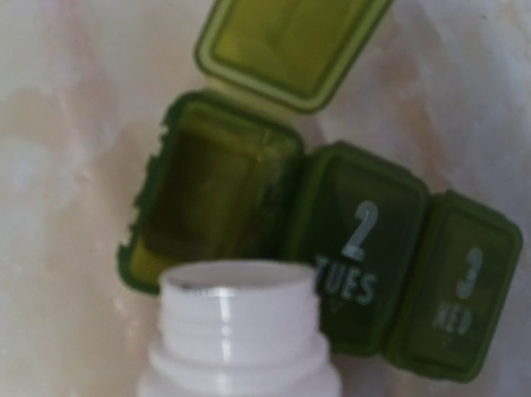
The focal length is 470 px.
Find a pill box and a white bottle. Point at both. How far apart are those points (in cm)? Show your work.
Pill box: pixel (364, 268), depth ≈ 9.4 cm
White bottle: pixel (240, 370), depth ≈ 6.2 cm
Offset in the image plane ≈ 2.8 cm
Depth offset = 9.4 - 6.2 = 3.2 cm
Distance = sqrt(offset in the image plane^2 + depth offset^2) = sqrt(2.8^2 + 3.2^2) = 4.3 cm
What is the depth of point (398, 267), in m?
0.10
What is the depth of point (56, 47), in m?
0.10
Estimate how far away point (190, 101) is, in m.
0.09
